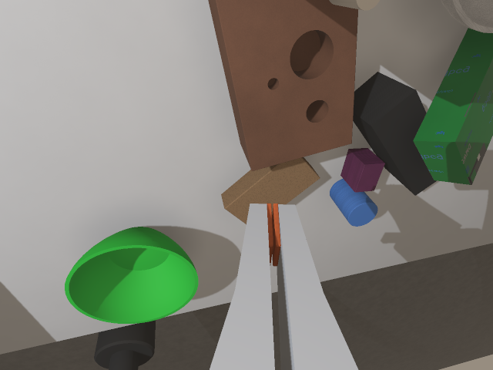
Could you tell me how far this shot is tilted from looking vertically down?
38°.
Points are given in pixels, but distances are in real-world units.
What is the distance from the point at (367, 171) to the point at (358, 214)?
5.2cm.
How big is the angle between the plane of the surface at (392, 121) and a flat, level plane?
0°.
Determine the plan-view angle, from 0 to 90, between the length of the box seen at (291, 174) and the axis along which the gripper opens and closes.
41°.
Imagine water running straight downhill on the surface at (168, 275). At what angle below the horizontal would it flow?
57°.
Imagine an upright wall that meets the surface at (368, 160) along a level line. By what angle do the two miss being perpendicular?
88°.
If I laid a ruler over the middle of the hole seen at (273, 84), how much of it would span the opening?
0.9cm.
